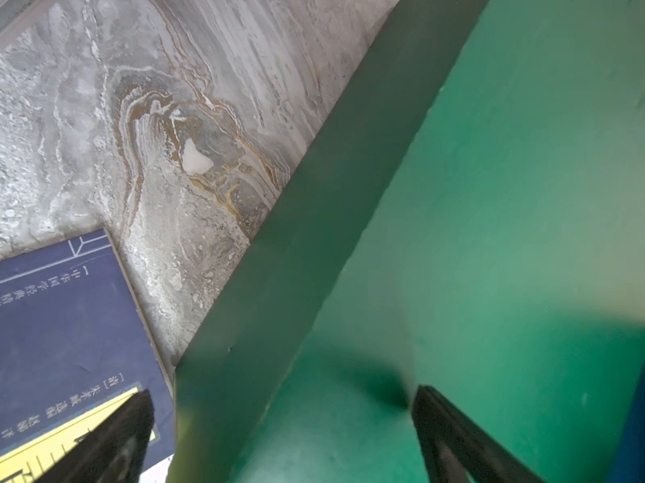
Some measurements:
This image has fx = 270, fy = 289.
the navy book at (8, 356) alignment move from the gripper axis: Left: 14.1 centimetres; down: 2.1 centimetres.
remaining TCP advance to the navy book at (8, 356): 3.8 centimetres.
